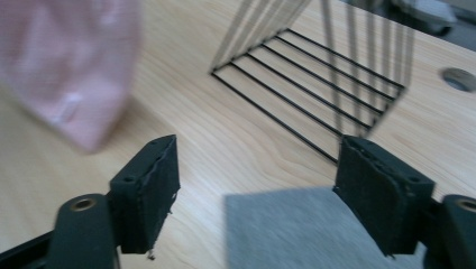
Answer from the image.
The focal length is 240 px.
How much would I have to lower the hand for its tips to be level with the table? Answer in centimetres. 11.3 cm
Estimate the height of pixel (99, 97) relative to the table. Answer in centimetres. 3.9 cm
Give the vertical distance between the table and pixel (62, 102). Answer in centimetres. 2.9 cm
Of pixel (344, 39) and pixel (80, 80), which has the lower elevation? Pixel (344, 39)
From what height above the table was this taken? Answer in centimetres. 20.7 cm
